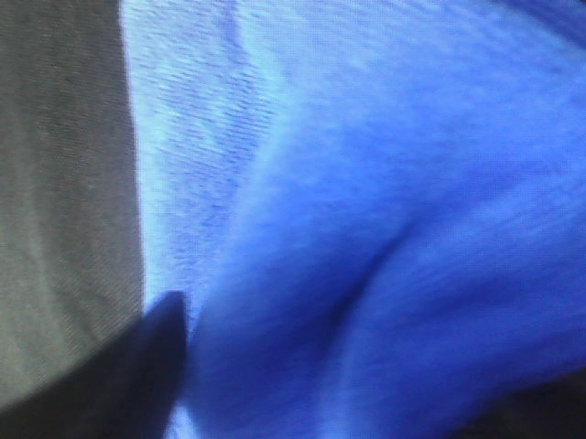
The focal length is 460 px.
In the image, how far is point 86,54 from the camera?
0.493 feet

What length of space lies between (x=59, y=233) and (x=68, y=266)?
0.017 metres

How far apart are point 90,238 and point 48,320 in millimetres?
75

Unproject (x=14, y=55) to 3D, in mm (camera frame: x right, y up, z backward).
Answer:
(-104, 55, -173)

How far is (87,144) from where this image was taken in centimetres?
16.6

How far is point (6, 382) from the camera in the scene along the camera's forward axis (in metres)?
0.290

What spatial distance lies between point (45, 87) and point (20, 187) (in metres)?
0.054

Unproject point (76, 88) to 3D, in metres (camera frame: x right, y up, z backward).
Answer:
(-0.075, 0.040, -0.159)

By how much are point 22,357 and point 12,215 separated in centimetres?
9.8

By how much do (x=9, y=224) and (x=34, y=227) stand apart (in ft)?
0.075

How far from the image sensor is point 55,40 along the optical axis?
0.158 meters

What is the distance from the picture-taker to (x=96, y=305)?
199 mm

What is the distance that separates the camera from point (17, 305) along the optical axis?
24.2 cm

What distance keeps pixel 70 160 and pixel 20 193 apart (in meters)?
0.045

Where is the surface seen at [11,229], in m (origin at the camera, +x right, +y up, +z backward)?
(-0.133, -0.012, -0.218)

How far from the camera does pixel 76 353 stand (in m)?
0.224

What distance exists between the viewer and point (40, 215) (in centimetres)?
20.2

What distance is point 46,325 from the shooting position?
0.769 feet
